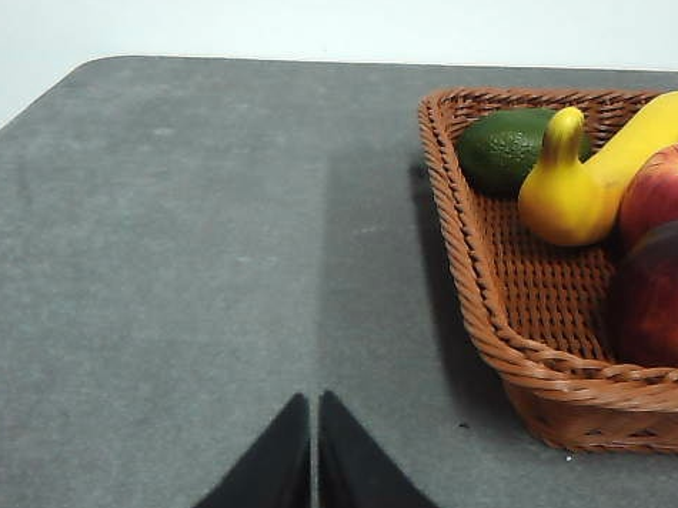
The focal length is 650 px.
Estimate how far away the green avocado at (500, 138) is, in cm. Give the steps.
Physical size ≈ 5.6 cm
Edge pixels: (481, 192), (512, 109)
Size in pixels = √((512 − 481)² + (192 − 109)²) = 89 px
Depth = focal length × physical size / size in pixels = 650 × 5.6 / 89 = 40.9 cm
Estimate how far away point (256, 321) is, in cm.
32.9
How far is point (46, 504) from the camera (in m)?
0.24
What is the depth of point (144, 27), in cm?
68.7
